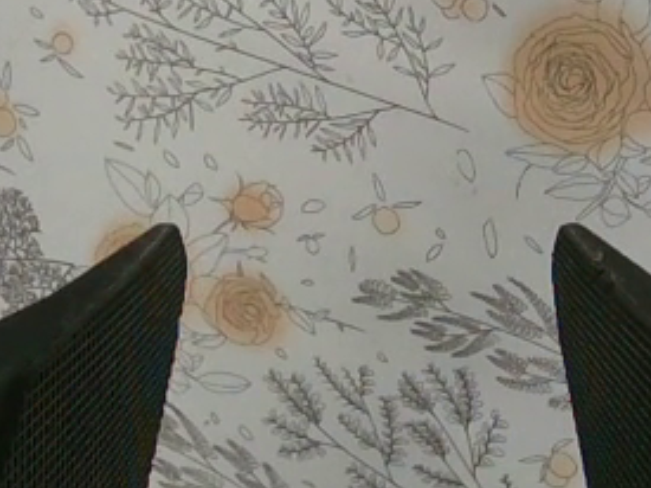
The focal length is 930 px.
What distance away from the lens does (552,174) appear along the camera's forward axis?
284mm

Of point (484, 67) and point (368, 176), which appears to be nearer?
point (484, 67)

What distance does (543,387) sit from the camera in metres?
0.307

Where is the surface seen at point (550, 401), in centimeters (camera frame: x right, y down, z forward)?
(7.3, 5.1, 30.8)

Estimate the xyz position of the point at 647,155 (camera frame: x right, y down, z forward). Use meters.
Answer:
(0.096, -0.026, 0.272)

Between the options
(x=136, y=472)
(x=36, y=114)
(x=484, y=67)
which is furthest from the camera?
(x=36, y=114)

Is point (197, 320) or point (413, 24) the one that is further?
point (197, 320)

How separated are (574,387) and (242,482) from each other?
242 millimetres

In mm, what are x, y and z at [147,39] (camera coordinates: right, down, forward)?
(-61, -70, 317)

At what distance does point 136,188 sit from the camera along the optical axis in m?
0.338

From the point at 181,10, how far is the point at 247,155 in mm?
54

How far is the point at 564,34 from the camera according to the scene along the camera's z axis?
269 mm

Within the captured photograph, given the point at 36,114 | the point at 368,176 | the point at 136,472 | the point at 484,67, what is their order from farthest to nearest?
the point at 36,114
the point at 368,176
the point at 484,67
the point at 136,472

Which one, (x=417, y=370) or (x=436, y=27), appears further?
(x=417, y=370)

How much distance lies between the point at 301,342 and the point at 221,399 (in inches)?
1.65

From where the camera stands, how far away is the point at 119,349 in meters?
0.115

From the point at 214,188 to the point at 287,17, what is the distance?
0.066 meters

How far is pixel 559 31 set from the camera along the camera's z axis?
0.269m

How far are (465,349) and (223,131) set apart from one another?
0.358ft

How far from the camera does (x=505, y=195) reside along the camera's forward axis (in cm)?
29.1

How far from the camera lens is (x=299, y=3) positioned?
11.60 inches

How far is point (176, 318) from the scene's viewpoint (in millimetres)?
146

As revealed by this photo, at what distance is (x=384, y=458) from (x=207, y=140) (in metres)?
0.127
